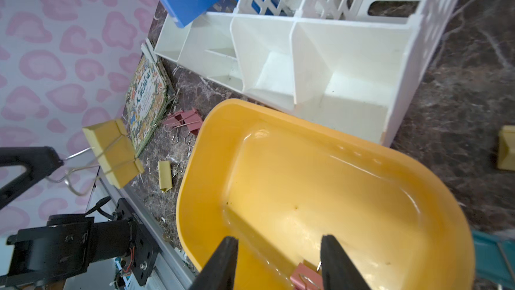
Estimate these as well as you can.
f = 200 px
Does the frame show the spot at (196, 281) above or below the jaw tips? In the frame, the spot at (196, 281) is below the jaw tips.
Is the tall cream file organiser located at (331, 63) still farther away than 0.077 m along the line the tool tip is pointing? Yes.
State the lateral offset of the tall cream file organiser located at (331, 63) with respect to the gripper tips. Something like 0.054 m right.
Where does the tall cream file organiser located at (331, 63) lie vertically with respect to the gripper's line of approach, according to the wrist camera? Offset is 0.060 m up.
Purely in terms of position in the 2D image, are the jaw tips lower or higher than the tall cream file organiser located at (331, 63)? The jaw tips are lower in the 2D image.
